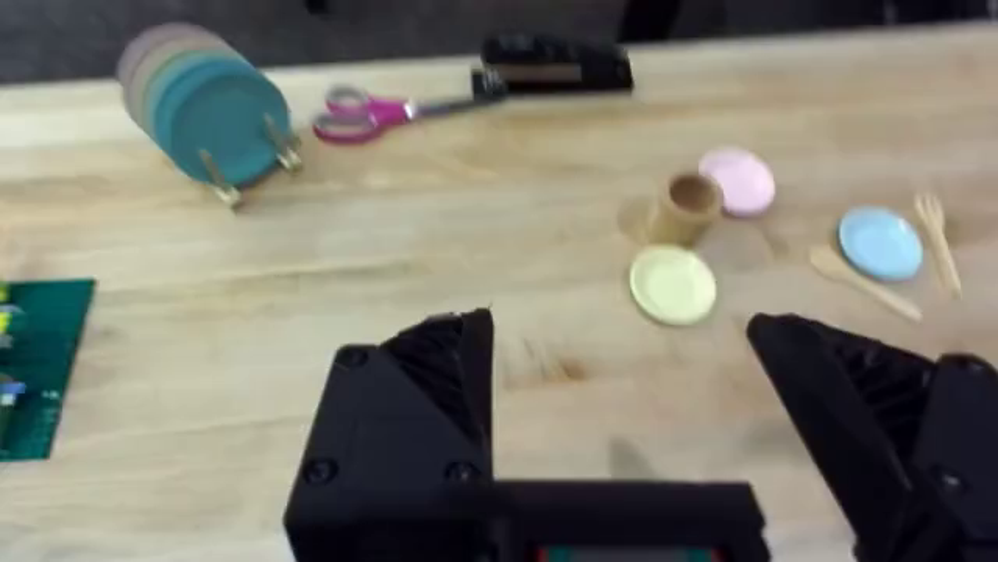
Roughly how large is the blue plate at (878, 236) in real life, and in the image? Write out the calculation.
Actual size ~ 8.0 cm
Edges: (841, 244), (920, 244)
Size in the image = 920 - 841 = 79 px
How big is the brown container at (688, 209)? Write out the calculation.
Actual size ~ 6.7 cm
Edges: (678, 244), (697, 174)
Size in the image = sqrt((697 - 678)**2 + (244 - 174)**2) = 73 px
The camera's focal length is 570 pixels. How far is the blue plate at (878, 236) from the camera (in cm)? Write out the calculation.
Depth = focal length * actual size / size in the image = 570 * 8.0 / 79 = 57.7 cm
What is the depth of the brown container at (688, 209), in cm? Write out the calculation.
Depth = focal length * actual size / size in the image = 570 * 6.7 / 73 = 52.3 cm
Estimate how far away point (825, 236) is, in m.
0.568
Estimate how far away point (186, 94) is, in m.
0.474
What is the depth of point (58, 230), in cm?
53.9
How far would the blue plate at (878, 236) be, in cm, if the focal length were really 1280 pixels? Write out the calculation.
Depth = focal length * actual size / size in the image = 1280 * 8.0 / 79 = 129.6 cm
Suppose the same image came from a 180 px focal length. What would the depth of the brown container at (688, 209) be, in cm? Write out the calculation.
Depth = focal length * actual size / size in the image = 180 * 6.7 / 73 = 16.5 cm
